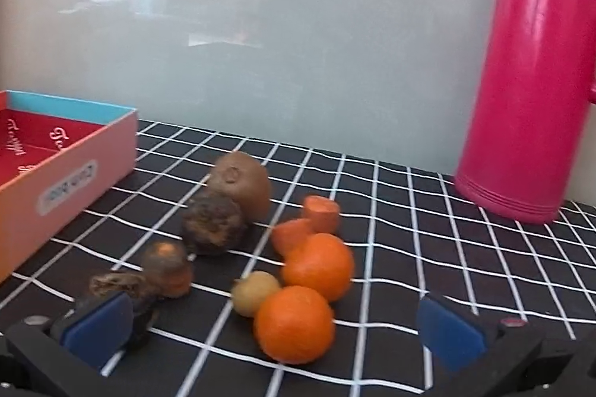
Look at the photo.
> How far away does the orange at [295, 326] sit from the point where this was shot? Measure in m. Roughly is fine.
Its depth is about 0.21 metres.
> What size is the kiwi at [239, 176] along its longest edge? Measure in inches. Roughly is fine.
I'd put the kiwi at [239, 176] at 2 inches.
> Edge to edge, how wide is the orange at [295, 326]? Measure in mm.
Somewhere near 40 millimetres.
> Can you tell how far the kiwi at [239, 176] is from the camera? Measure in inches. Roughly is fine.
12 inches.
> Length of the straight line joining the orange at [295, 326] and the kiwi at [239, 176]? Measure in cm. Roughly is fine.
The distance is about 14 centimetres.
